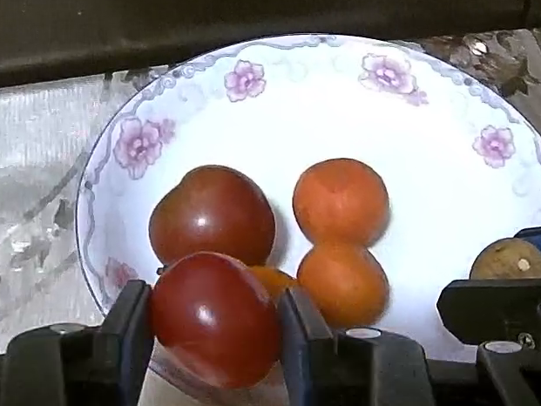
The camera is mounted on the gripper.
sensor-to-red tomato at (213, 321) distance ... 14.0 centimetres
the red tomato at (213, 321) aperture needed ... 3.4 centimetres
